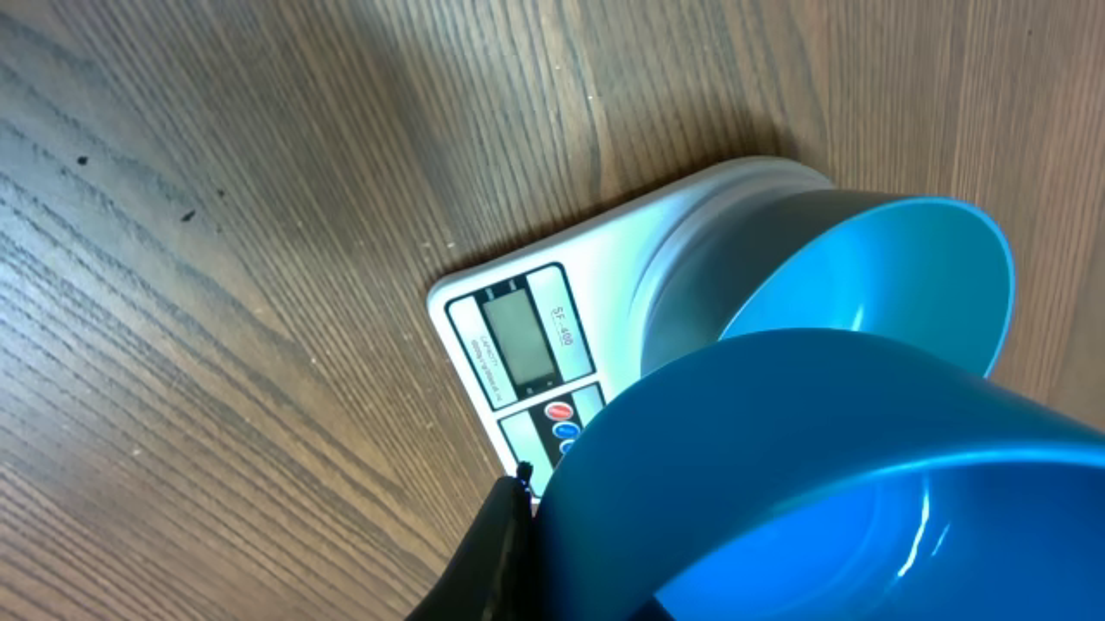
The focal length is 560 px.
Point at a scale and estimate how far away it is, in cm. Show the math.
Position in the image: (574, 313)
Edge pixels: (473, 404), (745, 159)
Span in pixels = sqrt((745 - 473)^2 + (404 - 159)^2) = 366 px
True span ≈ 17.4 cm
Distance from the camera = focal length * true span / span in pixels = 560 * 17.4 / 366 = 26.6 cm
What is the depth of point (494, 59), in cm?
21.9
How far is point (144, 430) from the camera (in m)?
0.235
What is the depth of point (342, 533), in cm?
29.9
